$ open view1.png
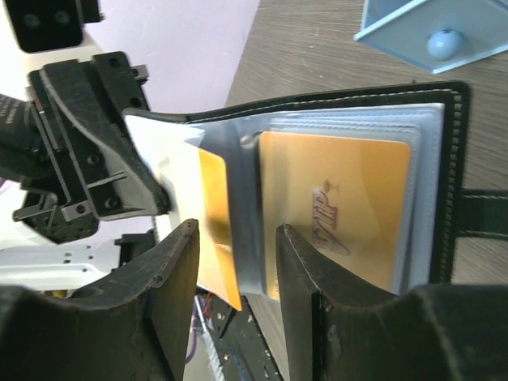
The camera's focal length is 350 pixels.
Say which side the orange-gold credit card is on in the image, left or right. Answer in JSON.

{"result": "right"}

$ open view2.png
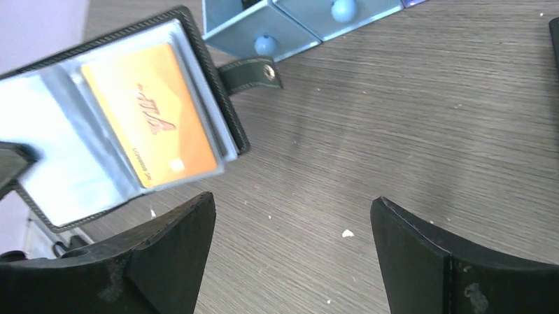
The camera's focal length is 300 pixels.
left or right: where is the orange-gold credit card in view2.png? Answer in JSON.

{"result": "left"}

